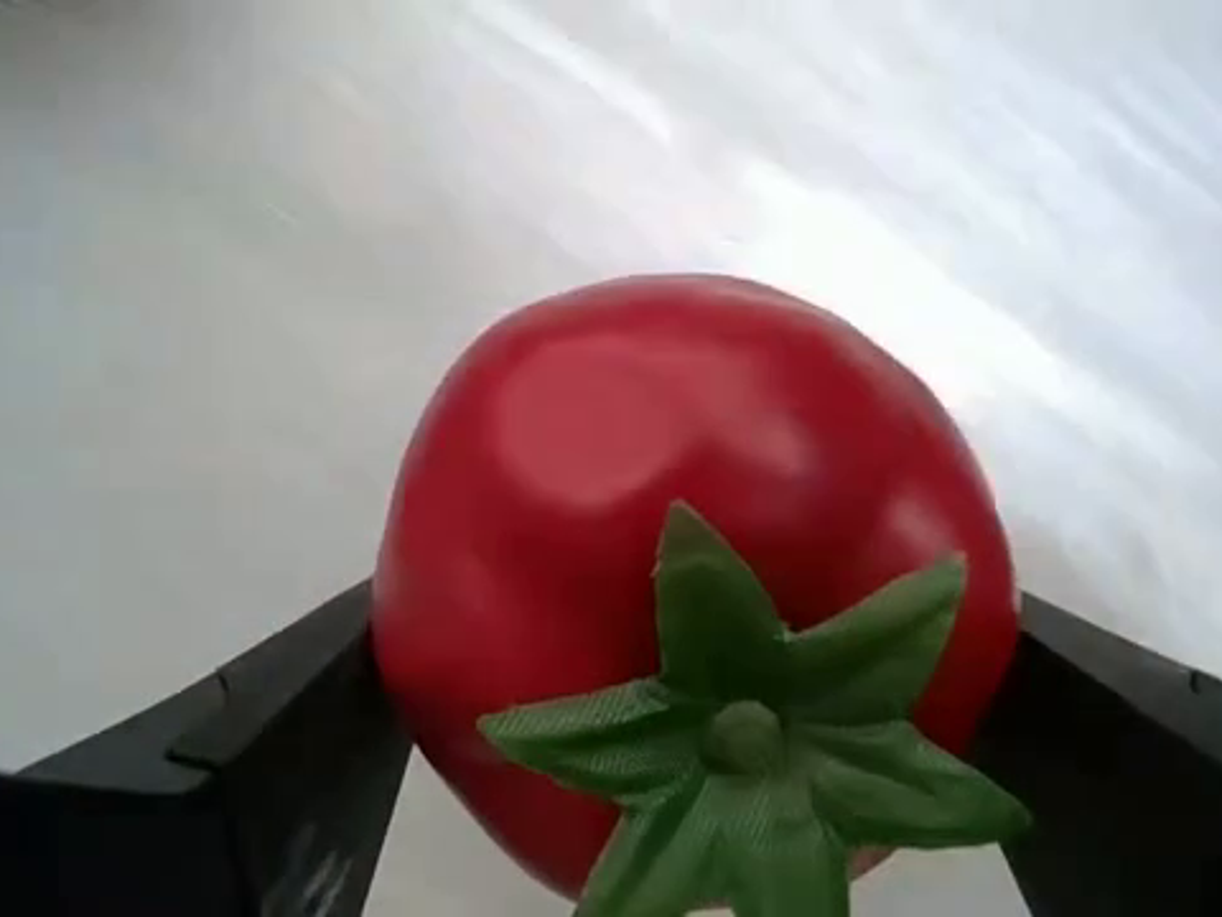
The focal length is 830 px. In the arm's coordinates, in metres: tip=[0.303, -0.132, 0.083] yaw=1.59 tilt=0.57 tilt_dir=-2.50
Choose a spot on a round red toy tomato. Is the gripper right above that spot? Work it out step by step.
Round red toy tomato: pixel (665, 536)
Where the gripper would land: (677, 603)
Offset right in the picture ≈ 0.010 m
Offset up in the picture ≈ 0.009 m
Picture right, in the arm's axes = (cos(yaw), sin(yaw)) = (cos(1.59), sin(1.59)) = (-0.019, 1.000)
Picture up, in the arm's axes = (-sin(yaw), cos(yaw)) = (-1.000, -0.019)
Move = offset right × picture right + offset up × picture up = 0.010 × (-0.019, 1.000) + 0.009 × (-1.000, -0.019) = (-0.009, 0.010) m
Goal = tip + move = (0.303, -0.132) + (-0.009, 0.010) = (0.294, -0.122) m
Distance to move = √((-0.009)² + 0.010²) = 0.013 m
Lined up (within 0.02 m)? 0.013 < 0.02, so yes
